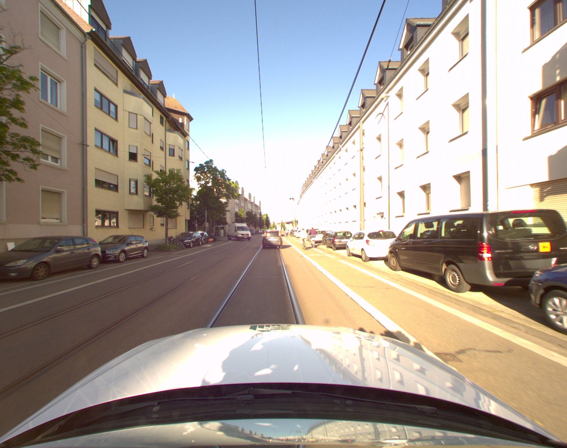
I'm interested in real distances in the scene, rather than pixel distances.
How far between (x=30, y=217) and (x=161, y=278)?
9.52 m

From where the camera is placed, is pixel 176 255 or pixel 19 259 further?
pixel 176 255

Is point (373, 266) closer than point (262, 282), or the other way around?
point (262, 282)

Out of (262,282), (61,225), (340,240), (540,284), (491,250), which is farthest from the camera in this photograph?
(340,240)

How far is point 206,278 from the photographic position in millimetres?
7839

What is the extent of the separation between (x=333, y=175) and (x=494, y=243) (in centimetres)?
2908

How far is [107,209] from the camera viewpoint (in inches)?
687

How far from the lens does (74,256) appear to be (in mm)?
9670

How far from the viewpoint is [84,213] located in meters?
15.2

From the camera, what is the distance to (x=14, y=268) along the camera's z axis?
294 inches

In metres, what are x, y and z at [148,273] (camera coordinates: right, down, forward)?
(-4.94, 1.80, 8.92)

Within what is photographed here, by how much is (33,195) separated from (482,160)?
19974 millimetres

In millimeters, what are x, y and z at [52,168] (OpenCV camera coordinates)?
(-12542, -2951, 13040)

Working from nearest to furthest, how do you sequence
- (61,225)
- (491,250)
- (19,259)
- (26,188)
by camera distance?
(491,250) → (19,259) → (26,188) → (61,225)

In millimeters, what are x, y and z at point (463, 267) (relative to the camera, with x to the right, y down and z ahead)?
(4004, 961, 5966)

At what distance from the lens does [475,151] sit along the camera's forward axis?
10443 mm

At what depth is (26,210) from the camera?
37.7 feet

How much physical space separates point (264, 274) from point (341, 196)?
2321 centimetres

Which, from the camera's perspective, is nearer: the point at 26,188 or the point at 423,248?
the point at 423,248

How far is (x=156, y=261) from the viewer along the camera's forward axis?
12.9 metres

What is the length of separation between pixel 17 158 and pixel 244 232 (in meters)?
28.3

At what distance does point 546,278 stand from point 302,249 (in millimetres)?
15807

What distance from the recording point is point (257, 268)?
983 cm
